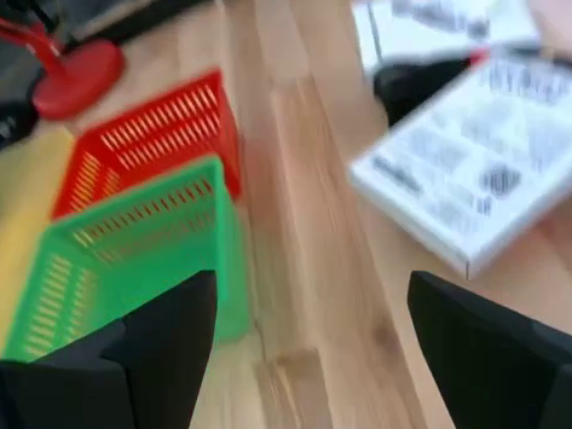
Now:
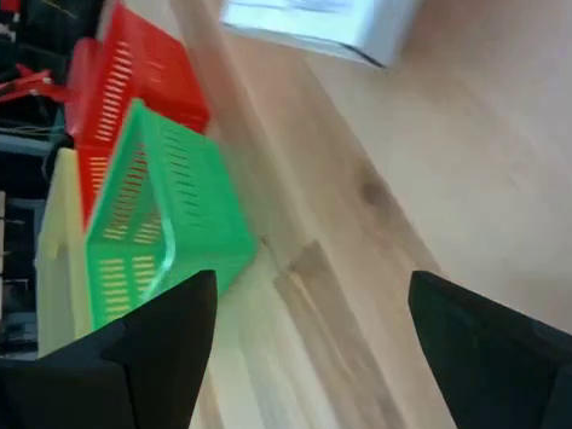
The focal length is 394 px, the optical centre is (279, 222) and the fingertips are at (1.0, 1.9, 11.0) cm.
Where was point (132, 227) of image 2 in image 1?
[103, 241]
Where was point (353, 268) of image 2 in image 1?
[346, 388]
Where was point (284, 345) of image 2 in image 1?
[242, 428]
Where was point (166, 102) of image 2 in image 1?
[229, 169]
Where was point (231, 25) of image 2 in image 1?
[355, 177]
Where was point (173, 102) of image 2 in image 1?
[231, 171]
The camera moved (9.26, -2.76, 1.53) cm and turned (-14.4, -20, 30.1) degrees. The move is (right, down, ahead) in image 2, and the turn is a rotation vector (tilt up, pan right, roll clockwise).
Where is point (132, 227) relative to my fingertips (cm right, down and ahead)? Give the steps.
Match in image 1: (103, 241)
Lens distortion: small
With the camera's turn undone = (103, 241) rotated by (14.4, 20, -30.1) degrees = (251, 192)
Parallax in x = 251 - 132 = 119 px
Pixels from centre = 251 - 279 = -28 px
Depth = (focal length * move right - pixels from centre * move ahead) / parallax = (394 * 9.26 - (-28) * 1.53) / 119 = (3648.44 - (-42.84)) / 119 = 3691.28 / 119 = 31.0 cm
Right of the camera = (x - centre x) * depth / focal length = (132 - 279) * 31.0 / 394 = -11.6 cm
Down from the camera = (y - centre y) * depth / focal length = (227 - 222) * 31.0 / 394 = 0.4 cm
Offset = (right, down, depth) - fingertips = (-11.6, 0.4, 31.0) - (1.0, 1.9, 11.0) = (-12.6, -1.5, 20.0) cm
Would the fingertips close on that exact spot? no
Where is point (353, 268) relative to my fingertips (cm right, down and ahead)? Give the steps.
Match in image 1: (346, 388)
Lens distortion: small
With the camera's turn undone = (346, 388) rotated by (14.4, 20, -30.1) degrees = (548, 203)
Parallax in x = 548 - 353 = 195 px
Pixels from centre = 548 - 279 = 269 px
Depth = (focal length * move right - pixels from centre * move ahead) / parallax = (394 * 9.26 - 269 * 1.53) / 195 = (3648.44 - 411.57) / 195 = 3236.87 / 195 = 16.6 cm
Right of the camera = (x - centre x) * depth / focal length = (353 - 279) * 16.6 / 394 = 3.1 cm
Down from the camera = (y - centre y) * depth / focal length = (268 - 222) * 16.6 / 394 = 1.9 cm
Offset = (right, down, depth) - fingertips = (3.1, 1.9, 16.6) - (1.0, 1.9, 11.0) = (2.1, 0.0, 5.6) cm
Would the fingertips close on that exact spot? no
